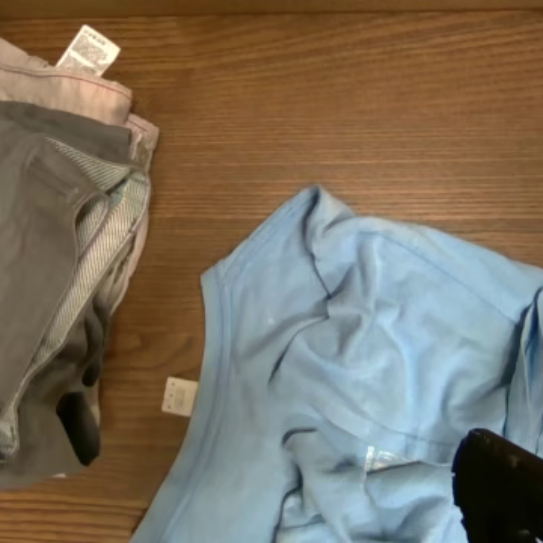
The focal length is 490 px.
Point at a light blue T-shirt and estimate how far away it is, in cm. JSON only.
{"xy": [394, 340], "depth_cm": 35.2}
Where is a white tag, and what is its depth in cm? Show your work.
Position in the image: (92, 52)
Endpoints: (70, 43), (106, 69)
Apparent span = √((106 − 70)² + (69 − 43)²) = 44 px
Real span ≈ 3.7 cm
Distance from the camera = focal length × real span ÷ apparent span = 490 × 3.7 ÷ 44 = 41.2 cm
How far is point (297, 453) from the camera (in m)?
0.355
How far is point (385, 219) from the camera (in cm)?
35.8
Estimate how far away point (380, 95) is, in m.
0.374
